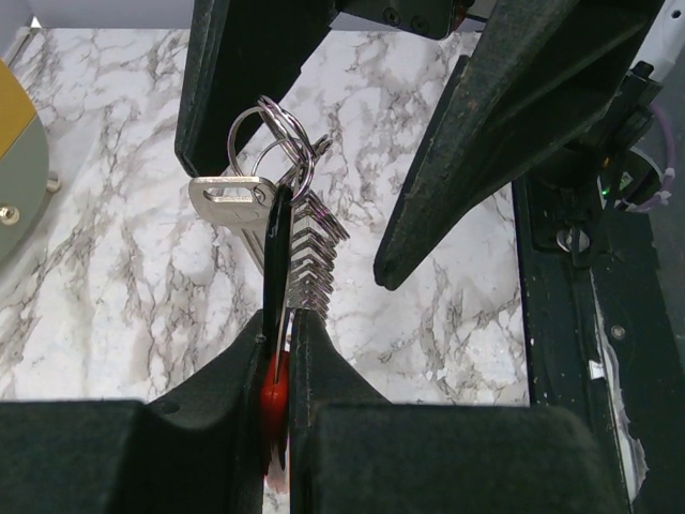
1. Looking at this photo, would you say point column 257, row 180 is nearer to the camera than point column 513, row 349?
Yes
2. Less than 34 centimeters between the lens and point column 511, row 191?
No
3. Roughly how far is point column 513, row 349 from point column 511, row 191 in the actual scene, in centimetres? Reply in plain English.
It's about 18.1 centimeters.
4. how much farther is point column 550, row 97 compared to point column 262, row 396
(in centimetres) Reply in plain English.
Around 4.3 centimeters, I think.
